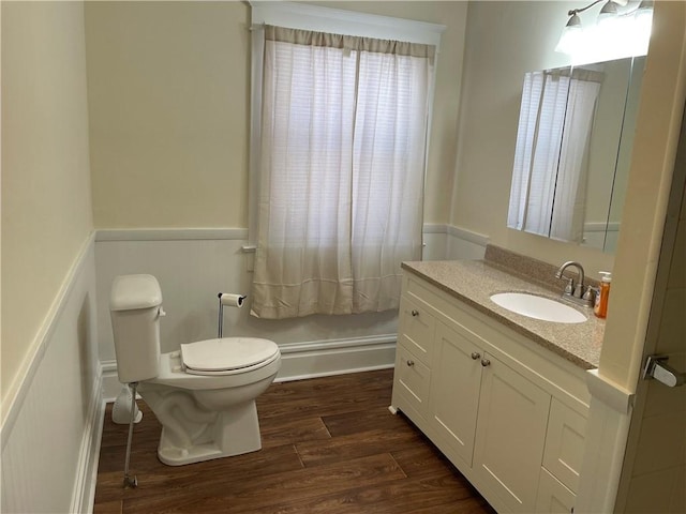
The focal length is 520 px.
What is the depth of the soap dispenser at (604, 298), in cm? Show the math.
Endpoints: (605, 272), (599, 318)
Physical size ≈ 17.9 cm
Size in the image = √((605 − 599)² + (318 − 272)²) = 46 px
Distance = focal length × physical size / size in the image = 520 × 17.9 / 46 = 202.3 cm
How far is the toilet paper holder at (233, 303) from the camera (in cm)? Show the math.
Endpoints: (221, 292), (221, 338)
Physical size ≈ 22.7 cm
Size in the image = 338 − 292 = 46 px
Distance = focal length × physical size / size in the image = 520 × 22.7 / 46 = 256.6 cm
